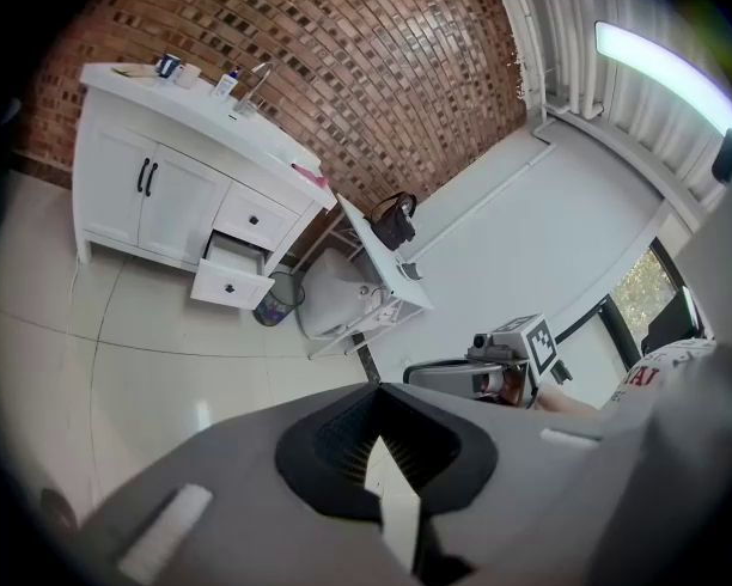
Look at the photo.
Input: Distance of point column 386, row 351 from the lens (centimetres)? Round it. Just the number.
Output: 139
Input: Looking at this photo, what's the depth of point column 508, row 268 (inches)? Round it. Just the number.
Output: 39
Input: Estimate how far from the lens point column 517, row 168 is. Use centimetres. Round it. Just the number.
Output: 100
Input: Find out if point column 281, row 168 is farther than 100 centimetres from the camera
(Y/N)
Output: N
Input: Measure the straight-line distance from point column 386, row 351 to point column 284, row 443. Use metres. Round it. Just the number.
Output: 1.42
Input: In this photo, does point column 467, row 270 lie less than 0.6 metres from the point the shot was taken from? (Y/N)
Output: N
